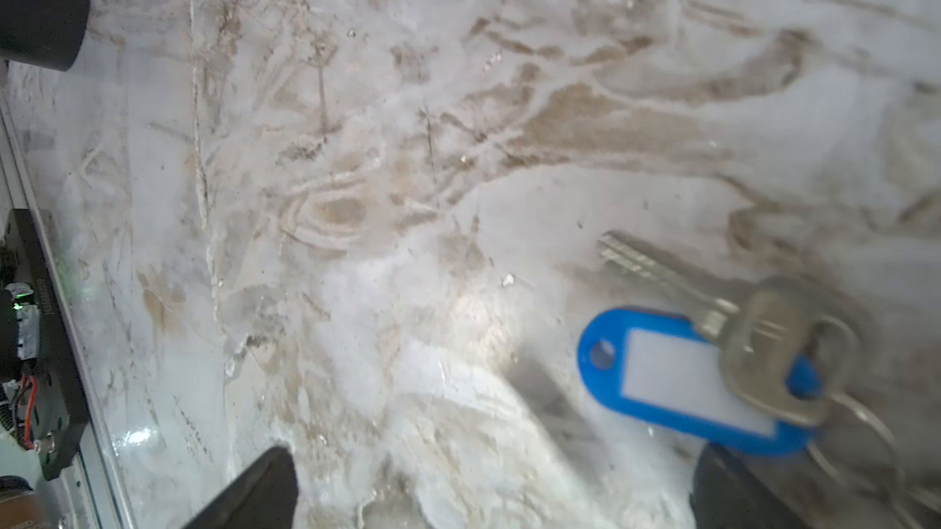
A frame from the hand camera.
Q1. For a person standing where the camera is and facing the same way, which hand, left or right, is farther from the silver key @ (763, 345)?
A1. Left

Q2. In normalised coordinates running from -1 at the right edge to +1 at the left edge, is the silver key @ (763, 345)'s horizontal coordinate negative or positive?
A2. Negative

